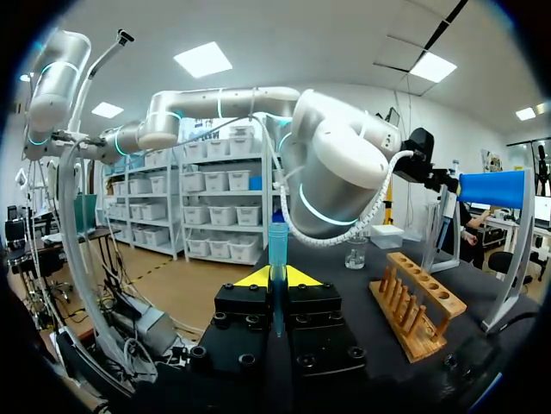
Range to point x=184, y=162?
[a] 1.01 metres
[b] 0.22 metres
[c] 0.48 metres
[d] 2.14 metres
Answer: d
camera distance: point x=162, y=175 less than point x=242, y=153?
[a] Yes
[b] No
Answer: b
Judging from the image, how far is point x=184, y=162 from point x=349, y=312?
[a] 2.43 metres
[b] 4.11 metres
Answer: a
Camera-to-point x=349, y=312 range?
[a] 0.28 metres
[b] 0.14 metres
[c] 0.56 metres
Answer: a
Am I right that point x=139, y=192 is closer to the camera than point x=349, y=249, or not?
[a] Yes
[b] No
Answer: b
